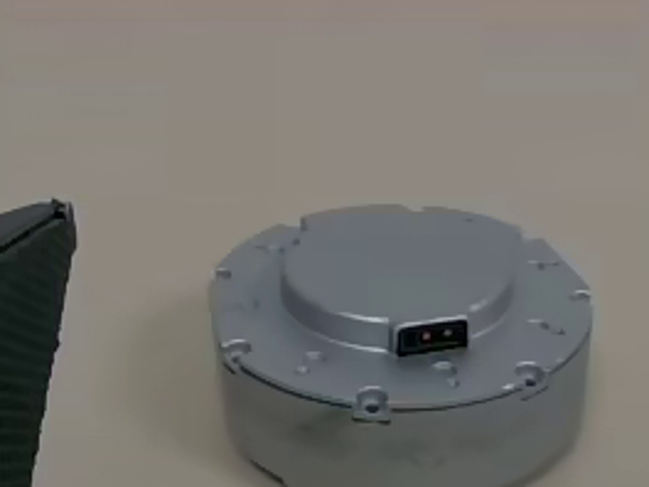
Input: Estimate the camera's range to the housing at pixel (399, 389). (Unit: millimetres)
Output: 201
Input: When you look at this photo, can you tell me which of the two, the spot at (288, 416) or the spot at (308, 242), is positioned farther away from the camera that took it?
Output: spot at (308, 242)
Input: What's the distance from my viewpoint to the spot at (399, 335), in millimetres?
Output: 205
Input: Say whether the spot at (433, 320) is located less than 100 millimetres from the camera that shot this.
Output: Nope
